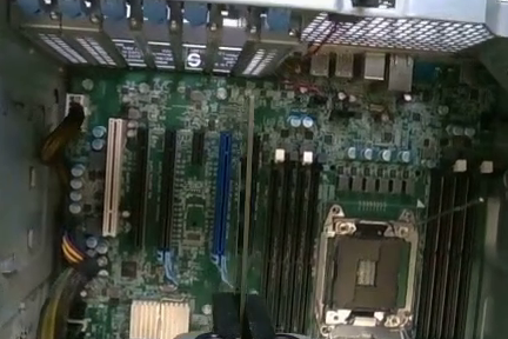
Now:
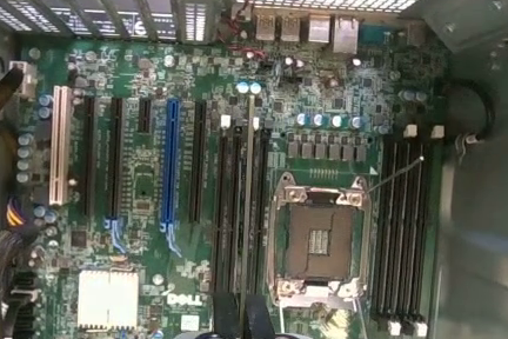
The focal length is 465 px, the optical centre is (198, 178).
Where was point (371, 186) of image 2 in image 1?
[418, 219]
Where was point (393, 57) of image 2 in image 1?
[441, 91]
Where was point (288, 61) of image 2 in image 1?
[341, 96]
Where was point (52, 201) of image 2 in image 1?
[105, 233]
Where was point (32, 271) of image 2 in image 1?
[83, 301]
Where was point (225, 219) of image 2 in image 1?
[275, 250]
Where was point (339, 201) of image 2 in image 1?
[386, 233]
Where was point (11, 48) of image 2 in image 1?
[64, 79]
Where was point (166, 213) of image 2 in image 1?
[218, 244]
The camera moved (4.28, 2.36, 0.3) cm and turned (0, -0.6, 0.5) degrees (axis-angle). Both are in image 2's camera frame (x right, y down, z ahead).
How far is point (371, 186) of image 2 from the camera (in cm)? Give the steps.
Same point in image 1: (418, 219)
Lens distortion: small
With the camera's turn undone = (418, 219) rotated by (0, 0.6, -0.5) degrees = (424, 217)
Parallax in x = 424 - 371 = 53 px
Pixels from centre = 424 - 198 = 226 px
Depth = (focal length · move right - pixels from centre · move ahead) / parallax = (465 · 4.28 - 226 · 0.3) / 53 = (1990.2 - 67.8) / 53 = 1922.4 / 53 = 36.3 cm
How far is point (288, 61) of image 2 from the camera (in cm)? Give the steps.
Same point in image 1: (341, 96)
Lens distortion: small
With the camera's turn undone = (341, 96) rotated by (0, 0.6, -0.5) degrees = (346, 94)
Parallax in x = 346 - 288 = 58 px
Pixels from centre = 346 - 198 = 148 px
Depth = (focal length · move right - pixels from centre · move ahead) / parallax = (465 · 4.28 - 148 · 0.3) / 58 = (1990.2 - 44.4) / 58 = 1945.8 / 58 = 33.5 cm
